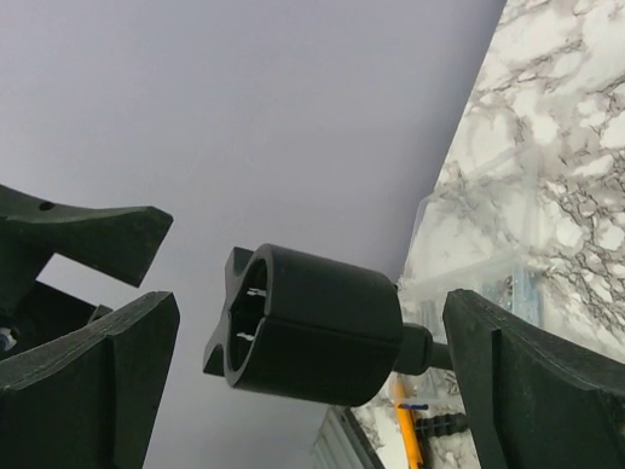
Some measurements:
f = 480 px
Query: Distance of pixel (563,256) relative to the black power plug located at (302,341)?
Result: about 37.4 cm
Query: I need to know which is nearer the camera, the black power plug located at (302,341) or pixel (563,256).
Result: the black power plug located at (302,341)
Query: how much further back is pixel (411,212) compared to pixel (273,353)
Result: about 57.5 cm
